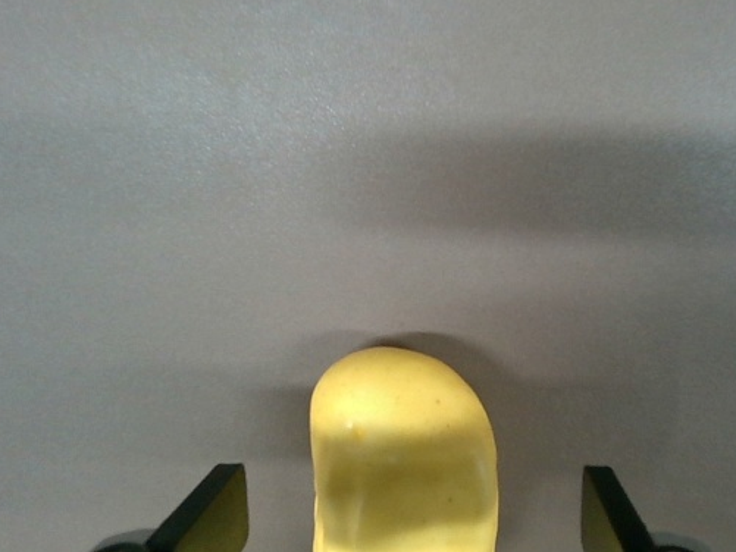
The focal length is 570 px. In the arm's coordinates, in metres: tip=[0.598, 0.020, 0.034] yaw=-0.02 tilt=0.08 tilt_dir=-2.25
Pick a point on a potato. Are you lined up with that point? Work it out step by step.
Potato: pixel (404, 480)
Where the gripper would land: (415, 503)
Gap right in the image ≈ -0.001 m
Gap up in the image ≈ 0.013 m
Image right, in the arm's axes = (cos(yaw), sin(yaw)) = (cos(-0.02), sin(-0.02)) = (1.000, -0.020)
Image up, in the arm's axes = (-sin(yaw), cos(yaw)) = (0.020, 1.000)
Move = gap right × image right + gap up × image up = -0.001 × (1.000, -0.020) + 0.013 × (0.020, 1.000) = (-0.001, 0.013) m
Goal = tip + move = (0.598, 0.020) + (-0.001, 0.013) = (0.597, 0.033) m
Length of the move = √((-0.001)² + 0.013²) = 0.013 m
Lined up (within 0.02 m)? 0.013 < 0.02, so yes
